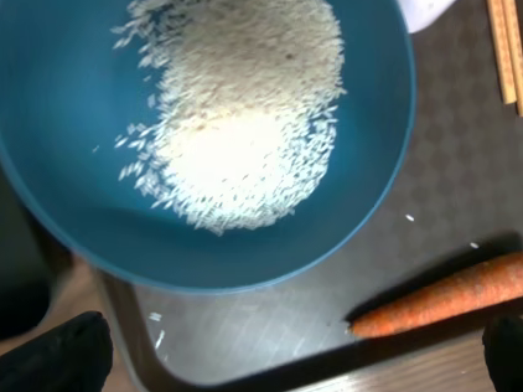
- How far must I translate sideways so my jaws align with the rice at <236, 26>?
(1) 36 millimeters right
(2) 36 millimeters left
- 2
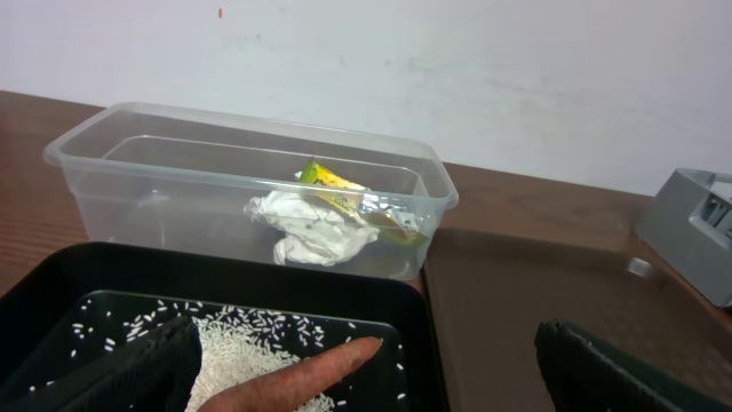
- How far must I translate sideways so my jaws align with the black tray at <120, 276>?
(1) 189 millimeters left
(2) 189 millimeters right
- 1
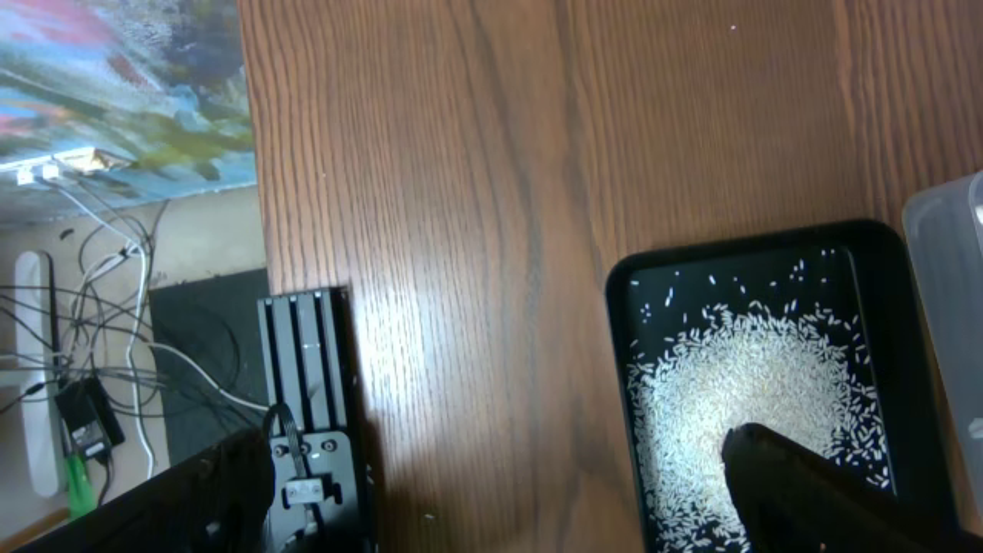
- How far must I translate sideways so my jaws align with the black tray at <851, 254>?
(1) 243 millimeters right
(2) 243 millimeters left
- 1
